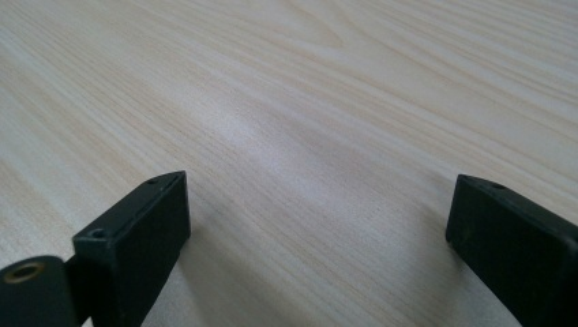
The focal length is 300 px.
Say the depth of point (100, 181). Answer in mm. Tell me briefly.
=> Depth: 110 millimetres.
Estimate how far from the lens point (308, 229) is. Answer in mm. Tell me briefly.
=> Estimated at 101 millimetres.
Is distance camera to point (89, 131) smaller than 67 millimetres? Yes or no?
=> No
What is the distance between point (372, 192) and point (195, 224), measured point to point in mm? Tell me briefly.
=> Approximately 64 millimetres.
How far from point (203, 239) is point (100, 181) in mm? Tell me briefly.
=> Roughly 47 millimetres in a straight line.
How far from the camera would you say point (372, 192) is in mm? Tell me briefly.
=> Looks like 107 millimetres.
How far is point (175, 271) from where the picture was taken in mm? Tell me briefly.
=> About 95 millimetres from the camera.
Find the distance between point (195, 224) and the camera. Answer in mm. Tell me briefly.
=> The depth is 102 millimetres.
